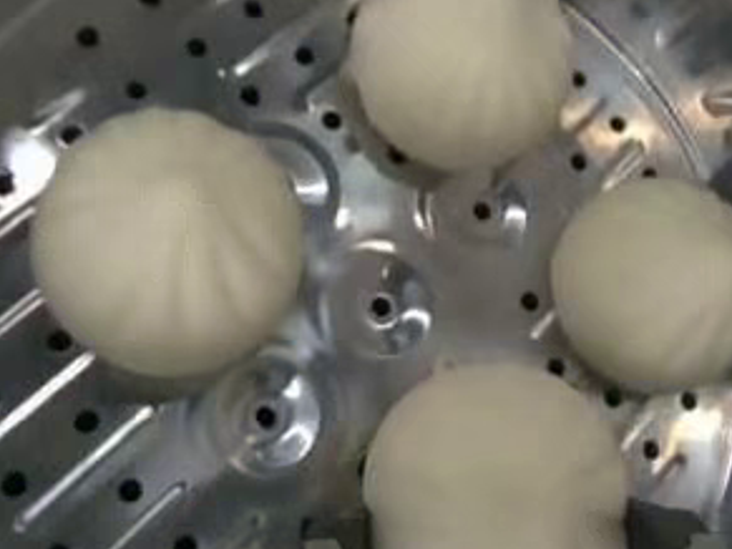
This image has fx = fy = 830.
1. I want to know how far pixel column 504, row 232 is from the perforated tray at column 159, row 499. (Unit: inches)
Roughly 5.6 in.
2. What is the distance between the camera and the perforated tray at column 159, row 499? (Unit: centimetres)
Looks like 24.3 cm.
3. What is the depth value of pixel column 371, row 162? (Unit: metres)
0.285 m.
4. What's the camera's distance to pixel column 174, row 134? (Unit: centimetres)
22.7 cm, roughly.
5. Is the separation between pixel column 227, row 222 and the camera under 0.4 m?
yes
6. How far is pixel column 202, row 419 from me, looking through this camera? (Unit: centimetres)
That's 25.1 cm.
